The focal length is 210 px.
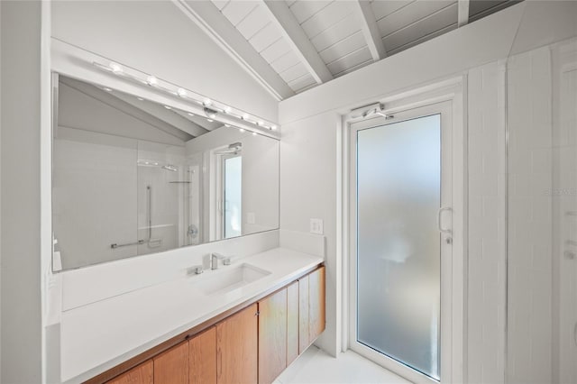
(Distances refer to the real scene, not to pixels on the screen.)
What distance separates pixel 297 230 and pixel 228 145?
102 centimetres

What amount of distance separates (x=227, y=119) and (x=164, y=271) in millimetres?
1231

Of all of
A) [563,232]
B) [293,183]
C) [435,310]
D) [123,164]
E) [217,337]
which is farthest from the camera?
[293,183]

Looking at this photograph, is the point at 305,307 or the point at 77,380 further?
the point at 305,307

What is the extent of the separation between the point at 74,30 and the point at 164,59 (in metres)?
0.43

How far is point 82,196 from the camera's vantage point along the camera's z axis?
1108mm

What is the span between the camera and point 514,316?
1.06 metres

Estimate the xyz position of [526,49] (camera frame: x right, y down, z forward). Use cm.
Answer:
(113, -68, 101)

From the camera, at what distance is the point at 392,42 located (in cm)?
164

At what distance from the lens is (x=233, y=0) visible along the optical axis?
1.52m

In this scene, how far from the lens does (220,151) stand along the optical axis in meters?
1.78

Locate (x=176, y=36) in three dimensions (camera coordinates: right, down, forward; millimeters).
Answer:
(-779, -1079, 1474)

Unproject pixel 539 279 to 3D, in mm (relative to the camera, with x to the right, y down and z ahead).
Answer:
(1063, 372, 899)

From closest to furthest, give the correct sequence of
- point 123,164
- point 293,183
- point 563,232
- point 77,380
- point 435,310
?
point 77,380, point 563,232, point 123,164, point 435,310, point 293,183

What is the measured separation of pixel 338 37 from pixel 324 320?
2.39m

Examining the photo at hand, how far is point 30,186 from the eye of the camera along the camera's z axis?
0.46 metres

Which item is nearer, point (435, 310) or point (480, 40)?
point (480, 40)

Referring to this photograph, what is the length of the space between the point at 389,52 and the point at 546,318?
1.84 meters

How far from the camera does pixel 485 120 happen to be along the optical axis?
1.22 m

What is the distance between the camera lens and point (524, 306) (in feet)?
3.26

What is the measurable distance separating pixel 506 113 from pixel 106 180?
7.25 feet

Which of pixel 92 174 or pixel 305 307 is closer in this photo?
pixel 92 174

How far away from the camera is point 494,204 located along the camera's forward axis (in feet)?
3.91
